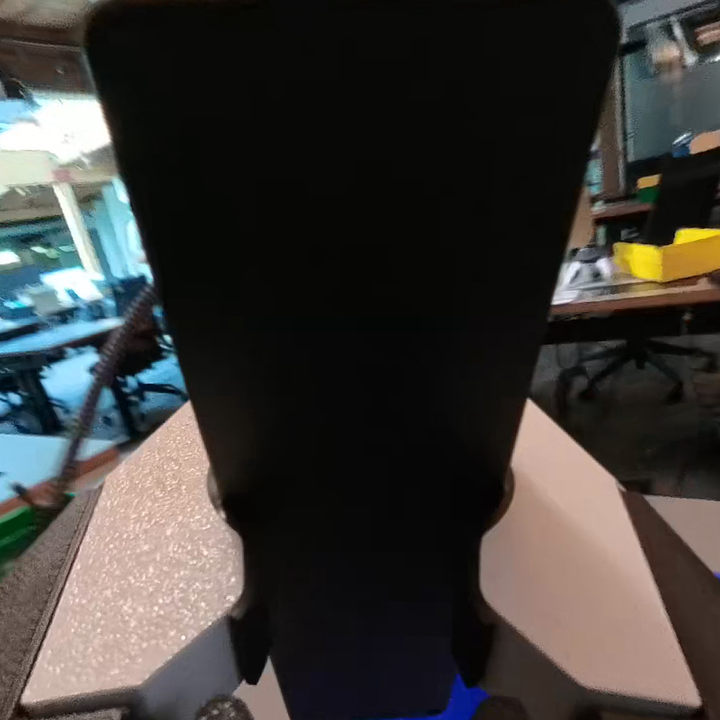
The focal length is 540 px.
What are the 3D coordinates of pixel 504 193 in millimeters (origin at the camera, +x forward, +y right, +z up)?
(62, 16, 18)

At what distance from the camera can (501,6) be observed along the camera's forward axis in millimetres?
53

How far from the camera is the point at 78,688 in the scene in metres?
0.058

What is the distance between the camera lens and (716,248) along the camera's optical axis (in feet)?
5.083

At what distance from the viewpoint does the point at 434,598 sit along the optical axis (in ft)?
0.328

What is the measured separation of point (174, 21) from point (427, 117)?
0.025m

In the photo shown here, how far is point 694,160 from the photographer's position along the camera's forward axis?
2.324 m

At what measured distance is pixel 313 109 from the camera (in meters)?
0.057

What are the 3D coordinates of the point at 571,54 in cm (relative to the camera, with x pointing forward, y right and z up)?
(5.5, 2.0, 2.9)

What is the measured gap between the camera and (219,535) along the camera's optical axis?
79 mm

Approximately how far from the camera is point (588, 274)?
1818 millimetres

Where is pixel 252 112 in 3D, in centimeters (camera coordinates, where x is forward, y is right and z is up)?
(5.7, -1.1, 2.4)

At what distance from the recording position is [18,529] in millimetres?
651
